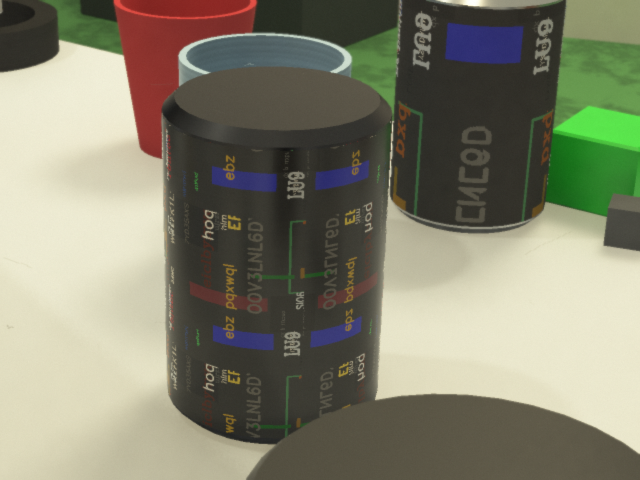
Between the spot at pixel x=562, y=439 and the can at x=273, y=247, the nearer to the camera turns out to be the spot at pixel x=562, y=439.
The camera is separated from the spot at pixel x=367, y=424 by 24 cm.
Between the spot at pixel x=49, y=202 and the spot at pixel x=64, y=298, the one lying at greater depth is the spot at pixel x=49, y=202.
